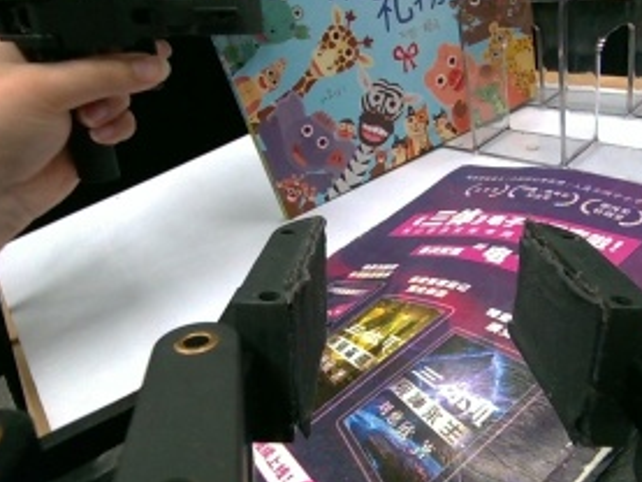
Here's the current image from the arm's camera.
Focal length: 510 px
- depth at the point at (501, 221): 0.24 m
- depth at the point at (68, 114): 0.29 m
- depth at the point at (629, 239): 0.20 m
